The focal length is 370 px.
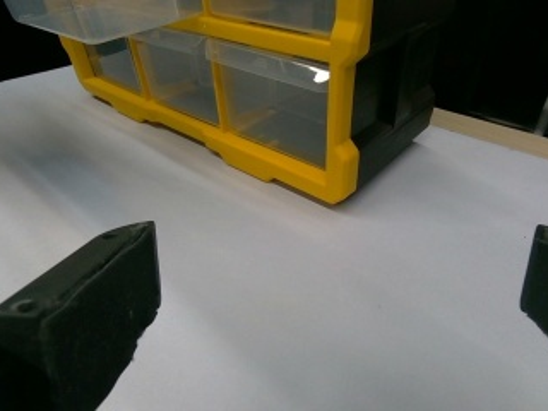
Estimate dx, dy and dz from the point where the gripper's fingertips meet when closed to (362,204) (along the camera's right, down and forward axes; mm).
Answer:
(52, -7, 176)

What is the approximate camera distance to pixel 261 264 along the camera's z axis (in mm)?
246

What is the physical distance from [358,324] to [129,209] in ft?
0.650

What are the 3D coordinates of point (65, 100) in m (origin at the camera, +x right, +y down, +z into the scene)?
(-0.267, -0.136, 0.499)

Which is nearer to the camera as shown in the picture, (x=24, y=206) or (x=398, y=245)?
(x=398, y=245)

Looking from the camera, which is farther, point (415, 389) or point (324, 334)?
point (324, 334)

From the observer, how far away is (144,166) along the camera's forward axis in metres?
0.352

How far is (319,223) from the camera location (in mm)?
273

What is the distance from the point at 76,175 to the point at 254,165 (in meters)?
0.164

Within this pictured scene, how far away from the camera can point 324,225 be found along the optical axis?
0.272m

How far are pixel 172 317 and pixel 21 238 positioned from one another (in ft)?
0.478

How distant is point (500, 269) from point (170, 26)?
12.05 inches

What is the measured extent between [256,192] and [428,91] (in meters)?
0.175

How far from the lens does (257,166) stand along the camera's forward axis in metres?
0.315

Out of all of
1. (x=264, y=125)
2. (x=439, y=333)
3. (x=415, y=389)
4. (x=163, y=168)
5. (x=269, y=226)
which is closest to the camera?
(x=415, y=389)

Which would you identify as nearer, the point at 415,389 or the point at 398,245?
the point at 415,389

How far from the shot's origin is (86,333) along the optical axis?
2.61 inches

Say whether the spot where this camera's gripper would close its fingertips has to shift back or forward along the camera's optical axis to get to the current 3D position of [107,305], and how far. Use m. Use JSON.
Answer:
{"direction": "back", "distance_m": 0.040}

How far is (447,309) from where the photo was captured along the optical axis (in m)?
0.206

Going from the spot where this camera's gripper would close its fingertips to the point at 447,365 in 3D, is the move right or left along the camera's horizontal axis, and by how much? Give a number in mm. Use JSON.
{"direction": "right", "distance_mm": 70}

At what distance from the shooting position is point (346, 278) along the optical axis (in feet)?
0.757

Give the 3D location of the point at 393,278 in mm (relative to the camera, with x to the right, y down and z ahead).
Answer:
(75, 45, 228)

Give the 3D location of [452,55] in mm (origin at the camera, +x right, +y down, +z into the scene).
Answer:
(801, -671, 1600)

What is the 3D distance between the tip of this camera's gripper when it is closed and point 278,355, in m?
0.111

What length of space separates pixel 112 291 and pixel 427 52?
294 mm

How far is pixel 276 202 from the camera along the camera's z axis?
0.296m

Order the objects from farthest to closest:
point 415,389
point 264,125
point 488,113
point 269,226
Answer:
point 488,113, point 264,125, point 269,226, point 415,389
